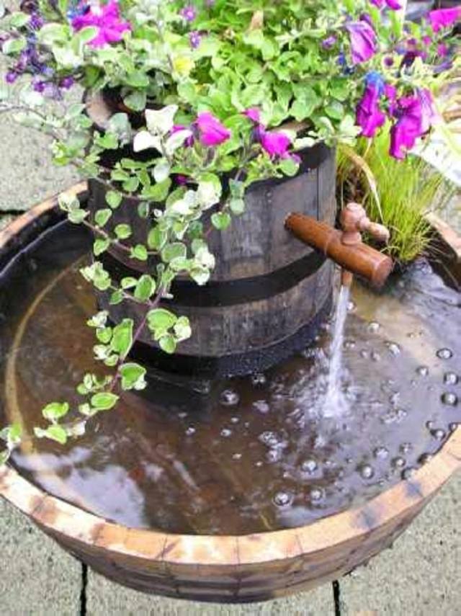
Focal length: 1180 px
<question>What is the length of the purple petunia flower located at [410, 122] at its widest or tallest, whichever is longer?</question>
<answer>0.08 m</answer>
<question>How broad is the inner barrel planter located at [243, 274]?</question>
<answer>0.34 m</answer>
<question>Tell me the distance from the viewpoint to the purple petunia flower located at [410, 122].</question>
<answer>1.34 m</answer>
